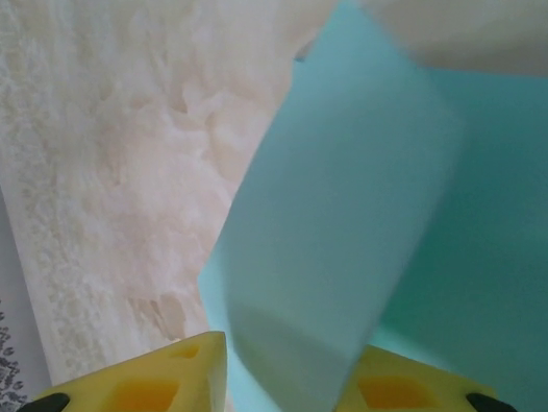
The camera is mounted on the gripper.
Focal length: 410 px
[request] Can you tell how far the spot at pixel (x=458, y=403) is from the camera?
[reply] 6 cm
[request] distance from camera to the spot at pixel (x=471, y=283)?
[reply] 8 cm
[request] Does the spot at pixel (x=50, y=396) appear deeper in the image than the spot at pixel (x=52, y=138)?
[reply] No
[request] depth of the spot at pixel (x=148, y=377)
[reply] 7 cm
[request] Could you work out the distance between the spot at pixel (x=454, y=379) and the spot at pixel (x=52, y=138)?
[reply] 30 cm
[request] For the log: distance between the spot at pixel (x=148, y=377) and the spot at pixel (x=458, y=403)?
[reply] 5 cm
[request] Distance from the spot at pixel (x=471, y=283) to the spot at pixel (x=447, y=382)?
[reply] 2 cm
